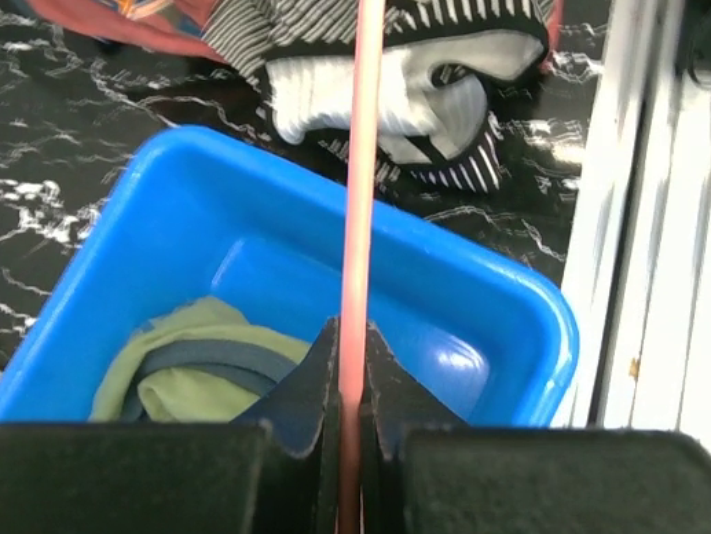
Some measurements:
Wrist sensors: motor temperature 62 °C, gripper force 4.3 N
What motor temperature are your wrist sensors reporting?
The motor temperature is reported as 62 °C.
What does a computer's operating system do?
An operating system manages the computer's hardware and lets other programs run on it.
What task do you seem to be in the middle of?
I seem to be sorting or moving cloth items into or out of a container.
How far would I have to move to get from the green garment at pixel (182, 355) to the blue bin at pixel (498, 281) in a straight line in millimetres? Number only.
212
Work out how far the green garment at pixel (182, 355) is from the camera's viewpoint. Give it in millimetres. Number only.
359
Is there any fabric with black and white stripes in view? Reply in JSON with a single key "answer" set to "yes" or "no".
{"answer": "yes"}
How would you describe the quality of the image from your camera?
The scene is well lit, but the image looks somewhat soft and blurry.
